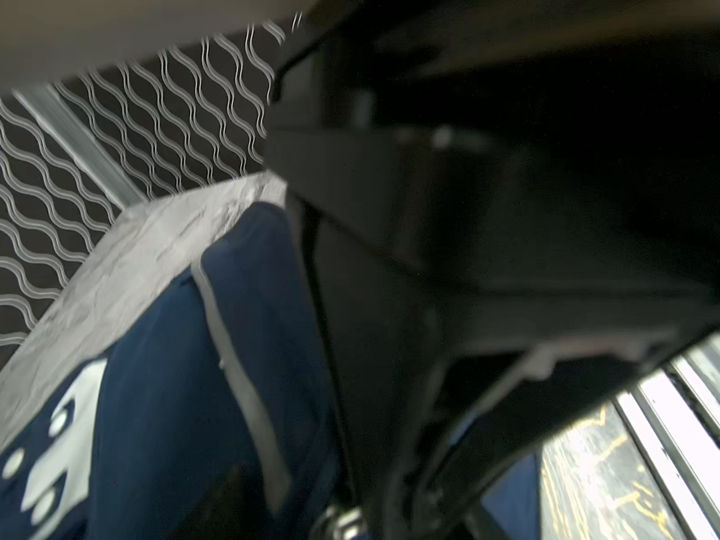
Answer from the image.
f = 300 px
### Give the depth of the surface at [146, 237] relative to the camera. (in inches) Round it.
approximately 18 inches

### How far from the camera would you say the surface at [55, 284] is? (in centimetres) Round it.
approximately 45 centimetres

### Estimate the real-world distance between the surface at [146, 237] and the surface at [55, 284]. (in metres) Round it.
approximately 0.16 metres

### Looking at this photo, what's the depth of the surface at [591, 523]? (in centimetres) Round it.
approximately 20 centimetres

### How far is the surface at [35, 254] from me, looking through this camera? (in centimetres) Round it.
approximately 48 centimetres

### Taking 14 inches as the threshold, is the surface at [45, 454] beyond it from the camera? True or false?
false

